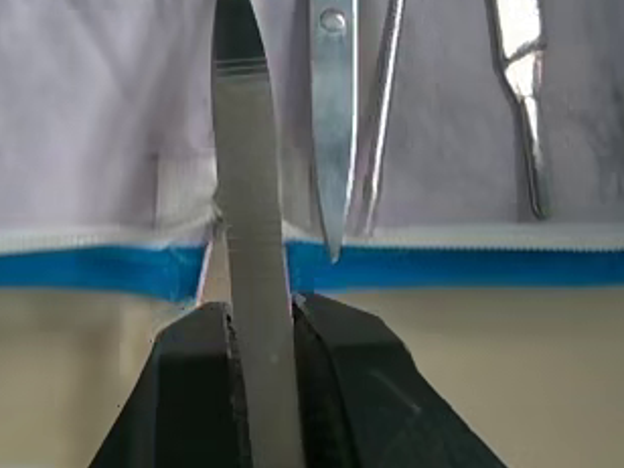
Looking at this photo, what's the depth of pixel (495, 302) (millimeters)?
Roughly 146 millimeters.
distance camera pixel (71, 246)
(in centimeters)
Its depth is about 12.6 centimeters.
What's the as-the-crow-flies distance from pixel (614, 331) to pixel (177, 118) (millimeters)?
~86 millimeters
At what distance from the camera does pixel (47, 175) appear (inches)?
Its depth is about 5.1 inches.
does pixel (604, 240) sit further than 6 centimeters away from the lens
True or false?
True.
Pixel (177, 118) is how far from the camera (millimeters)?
Depth: 140 millimeters.
